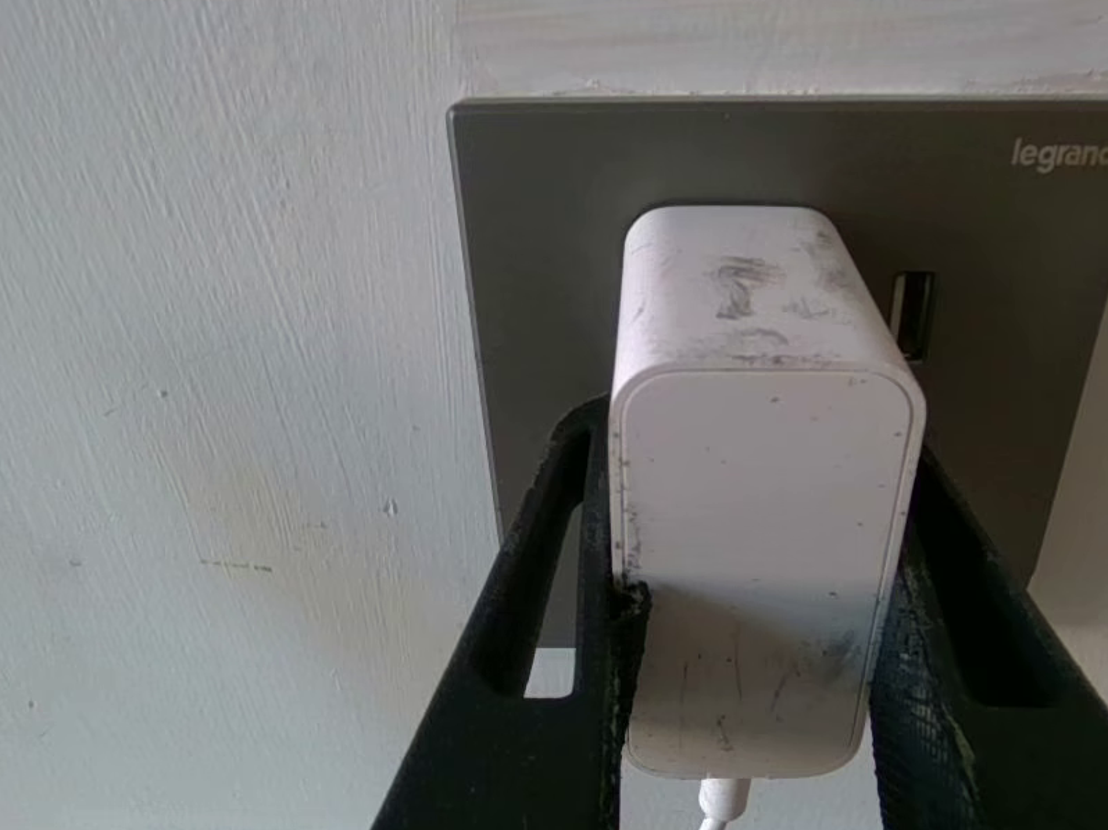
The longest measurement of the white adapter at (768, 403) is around 7.4 centimeters.
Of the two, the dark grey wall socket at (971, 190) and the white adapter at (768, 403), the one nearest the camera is the white adapter.
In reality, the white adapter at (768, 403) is 3.0 centimeters wide.
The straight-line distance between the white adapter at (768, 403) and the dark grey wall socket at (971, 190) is 5.6 centimeters.
